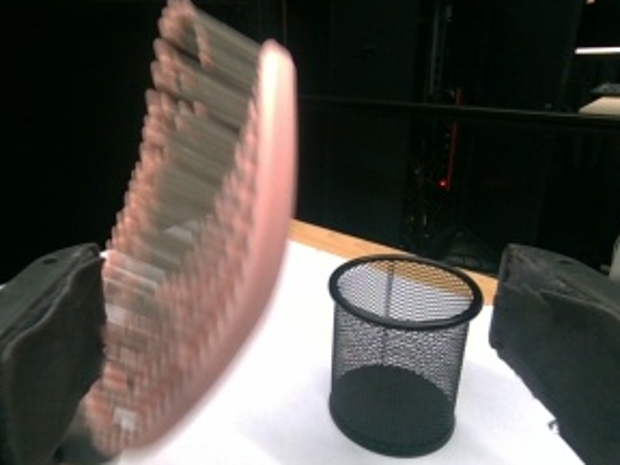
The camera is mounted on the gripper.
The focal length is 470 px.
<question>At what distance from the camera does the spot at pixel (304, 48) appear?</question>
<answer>1.50 m.</answer>
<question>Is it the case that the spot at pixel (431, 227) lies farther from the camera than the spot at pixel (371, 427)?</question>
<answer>Yes.</answer>
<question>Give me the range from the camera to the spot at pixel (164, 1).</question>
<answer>1.19 m.</answer>
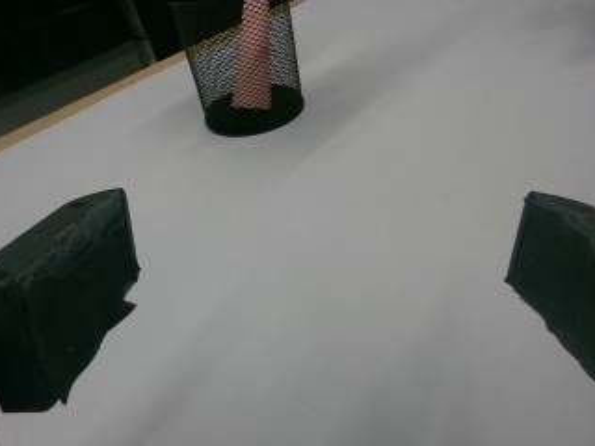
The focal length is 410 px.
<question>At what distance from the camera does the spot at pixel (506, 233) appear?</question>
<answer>0.19 m.</answer>
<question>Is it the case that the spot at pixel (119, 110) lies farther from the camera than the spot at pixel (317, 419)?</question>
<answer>Yes.</answer>
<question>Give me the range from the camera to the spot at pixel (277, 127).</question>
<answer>0.31 m.</answer>
